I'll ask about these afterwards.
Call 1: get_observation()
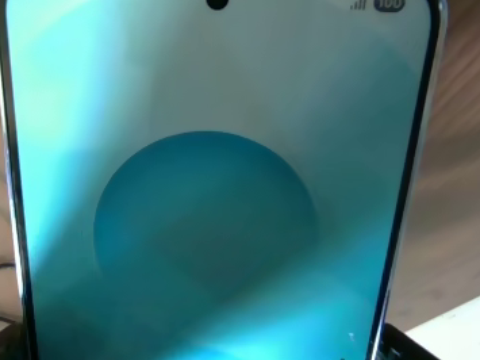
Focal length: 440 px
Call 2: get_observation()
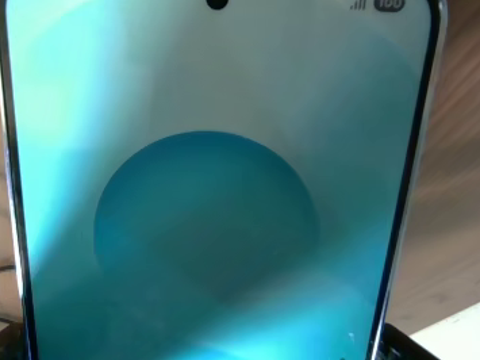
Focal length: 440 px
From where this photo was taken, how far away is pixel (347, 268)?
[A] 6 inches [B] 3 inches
B
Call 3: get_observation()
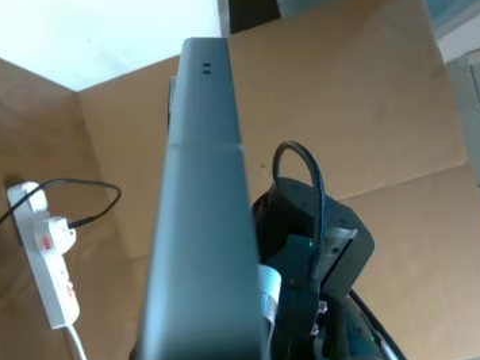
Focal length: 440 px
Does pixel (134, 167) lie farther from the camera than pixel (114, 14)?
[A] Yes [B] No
A
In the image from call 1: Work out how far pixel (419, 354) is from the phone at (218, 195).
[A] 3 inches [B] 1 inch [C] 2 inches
C
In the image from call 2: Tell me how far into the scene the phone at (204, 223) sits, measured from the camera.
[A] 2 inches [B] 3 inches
B
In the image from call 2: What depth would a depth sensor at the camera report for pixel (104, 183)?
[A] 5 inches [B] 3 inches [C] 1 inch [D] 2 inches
B
